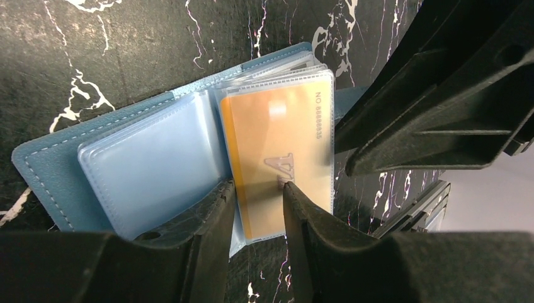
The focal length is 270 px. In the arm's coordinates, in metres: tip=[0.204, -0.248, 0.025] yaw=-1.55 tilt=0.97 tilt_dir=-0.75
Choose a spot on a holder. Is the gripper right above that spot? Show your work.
Holder: at (44, 164)
Where the gripper would land: (257, 186)
Error right in the picture ≈ -0.087 m
Error up in the picture ≈ 0.028 m
Picture right, in the arm's axes = (cos(yaw), sin(yaw)) = (cos(-1.55), sin(-1.55)) = (0.021, -1.000)
Picture up, in the arm's axes = (-sin(yaw), cos(yaw)) = (1.000, 0.021)
Move = error right × picture right + error up × picture up = -0.087 × (0.021, -1.000) + 0.028 × (1.000, 0.021) = (0.026, 0.088) m
Goal = tip + move = (0.204, -0.248) + (0.026, 0.088) = (0.230, -0.160) m
Distance to move = √(0.026² + 0.088²) = 0.092 m
Lined up (within 0.02 m)? 0.092 ≥ 0.02, so no
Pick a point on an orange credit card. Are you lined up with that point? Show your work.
Orange credit card: at (277, 139)
Where the gripper would land: (257, 186)
Error right in the picture ≈ 0.005 m
Error up in the picture ≈ 0.027 m
Picture right, in the arm's axes = (cos(yaw), sin(yaw)) = (cos(-1.55), sin(-1.55)) = (0.021, -1.000)
Picture up, in the arm's axes = (-sin(yaw), cos(yaw)) = (1.000, 0.021)
Move = error right × picture right + error up × picture up = 0.005 × (0.021, -1.000) + 0.027 × (1.000, 0.021) = (0.027, -0.004) m
Goal = tip + move = (0.204, -0.248) + (0.027, -0.004) = (0.231, -0.252) m
Distance to move = √(0.027² + (-0.004)²) = 0.027 m
Lined up (within 0.02 m)? 0.027 ≥ 0.02, so no
